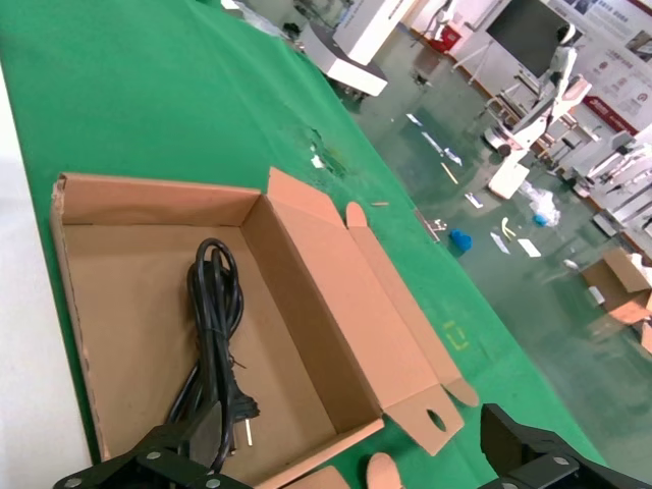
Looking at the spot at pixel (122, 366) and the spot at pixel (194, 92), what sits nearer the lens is the spot at pixel (122, 366).
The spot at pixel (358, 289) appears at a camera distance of 438 mm.
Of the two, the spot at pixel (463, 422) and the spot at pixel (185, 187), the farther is the spot at pixel (463, 422).
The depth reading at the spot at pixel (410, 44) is 6411 mm.
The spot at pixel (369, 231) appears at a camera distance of 580 mm.
